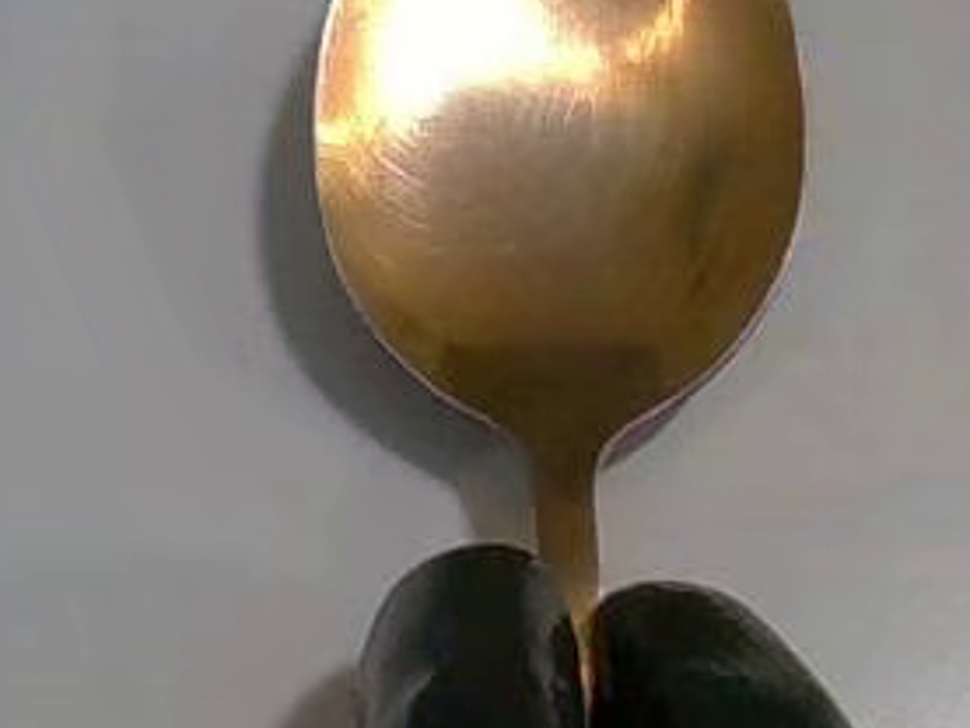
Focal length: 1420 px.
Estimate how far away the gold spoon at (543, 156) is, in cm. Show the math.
Real size ≈ 4.3 cm
Edge pixels: (323, 35), (771, 281)
Size in pixels = √((771 - 323)² + (281 - 35)²) = 511 px
Distance = focal length × real size / size in pixels = 1420 × 4.3 / 511 = 11.9 cm
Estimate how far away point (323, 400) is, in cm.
12.4
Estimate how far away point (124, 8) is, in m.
0.140
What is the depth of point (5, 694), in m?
0.119
